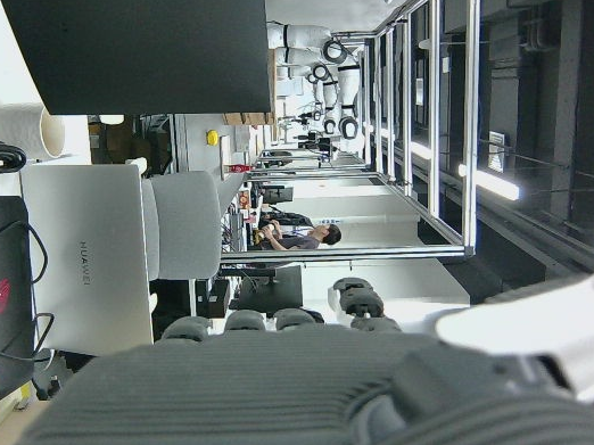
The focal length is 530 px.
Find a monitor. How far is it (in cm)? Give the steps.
Position in the image: (145, 11)
Edge pixels: (10, 24), (264, 13)
Size in pixels = sqrt((264 - 10)^2 + (24 - 13)^2) = 254 px
Physical size: about 32.7 cm
Depth = focal length * physical size / size in pixels = 530 * 32.7 / 254 = 68.2 cm
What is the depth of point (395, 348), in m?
0.10
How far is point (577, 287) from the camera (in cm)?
13.9
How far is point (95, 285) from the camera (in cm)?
82.5
